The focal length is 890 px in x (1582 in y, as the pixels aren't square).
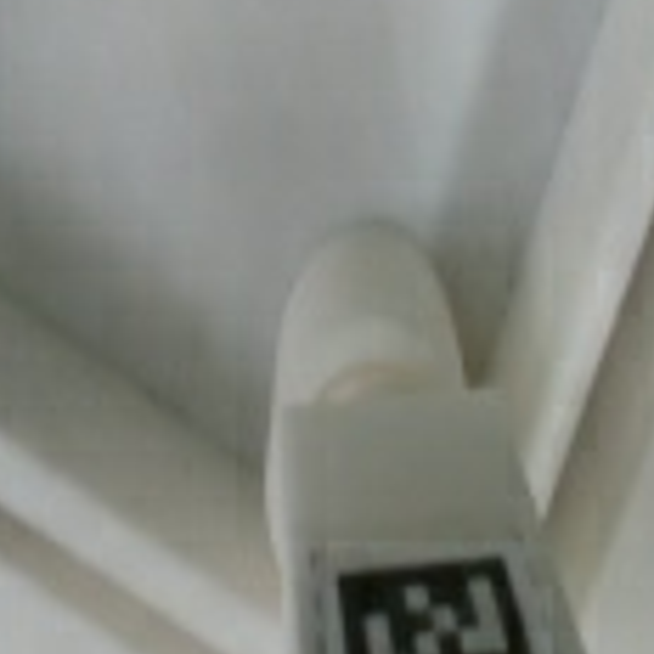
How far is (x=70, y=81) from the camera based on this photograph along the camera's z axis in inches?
6.01

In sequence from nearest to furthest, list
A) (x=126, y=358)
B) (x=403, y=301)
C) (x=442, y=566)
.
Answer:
(x=442, y=566) → (x=403, y=301) → (x=126, y=358)

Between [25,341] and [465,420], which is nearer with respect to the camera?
[465,420]

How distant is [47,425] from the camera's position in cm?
14.7

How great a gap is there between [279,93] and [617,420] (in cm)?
6.4

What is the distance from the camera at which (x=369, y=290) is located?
14.2 cm

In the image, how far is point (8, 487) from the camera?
0.139 meters

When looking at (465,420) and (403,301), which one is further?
(403,301)

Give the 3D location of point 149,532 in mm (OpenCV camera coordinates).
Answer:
(-28, 18, 143)

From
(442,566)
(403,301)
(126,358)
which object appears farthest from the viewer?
(126,358)

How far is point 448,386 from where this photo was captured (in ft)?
0.439

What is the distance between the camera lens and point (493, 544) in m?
0.107

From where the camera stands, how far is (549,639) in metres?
0.098

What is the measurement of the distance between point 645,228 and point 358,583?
0.054m

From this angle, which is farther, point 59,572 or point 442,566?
point 59,572

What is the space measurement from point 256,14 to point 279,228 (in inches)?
0.84

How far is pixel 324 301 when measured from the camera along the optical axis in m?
0.145

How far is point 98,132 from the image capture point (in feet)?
0.506

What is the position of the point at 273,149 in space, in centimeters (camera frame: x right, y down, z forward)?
(-0.9, -1.7, 15.4)

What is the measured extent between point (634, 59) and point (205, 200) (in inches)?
2.85

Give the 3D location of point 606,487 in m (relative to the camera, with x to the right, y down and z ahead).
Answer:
(0.044, 0.014, 0.137)
